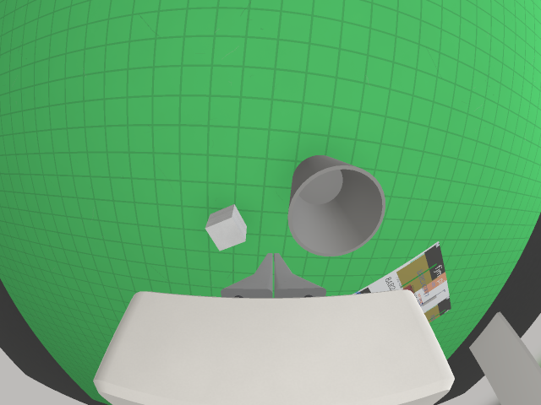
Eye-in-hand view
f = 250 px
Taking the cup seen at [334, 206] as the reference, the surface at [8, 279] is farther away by seven centimetres.
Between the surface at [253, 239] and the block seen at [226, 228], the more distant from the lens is the surface at [253, 239].
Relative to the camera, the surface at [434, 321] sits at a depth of forty centimetres.
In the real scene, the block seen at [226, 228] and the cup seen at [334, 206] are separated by eleven centimetres, point to point.
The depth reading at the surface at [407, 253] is thirty-one centimetres.
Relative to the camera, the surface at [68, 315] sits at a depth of thirty-six centimetres.
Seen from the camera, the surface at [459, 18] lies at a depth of eighteen centimetres.
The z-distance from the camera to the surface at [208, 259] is thirty centimetres.
